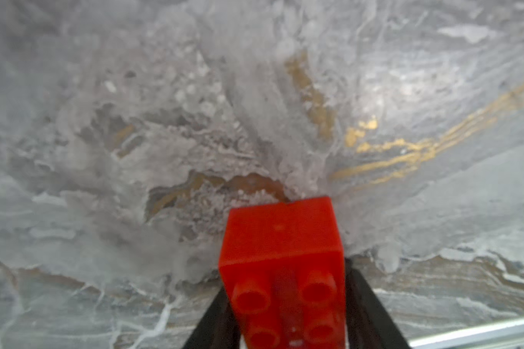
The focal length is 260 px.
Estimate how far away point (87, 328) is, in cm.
9.8
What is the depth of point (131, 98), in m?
0.062
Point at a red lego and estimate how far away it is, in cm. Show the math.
Location: (282, 258)
Endpoints: (223, 281), (344, 279)
Size in the image = √((344 − 223)² + (281 − 279)²) = 121 px
Real size ≈ 3.1 cm
Distance = focal length × real size ÷ size in the image = 260 × 3.1 ÷ 121 = 6.7 cm
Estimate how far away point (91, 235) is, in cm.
7.9
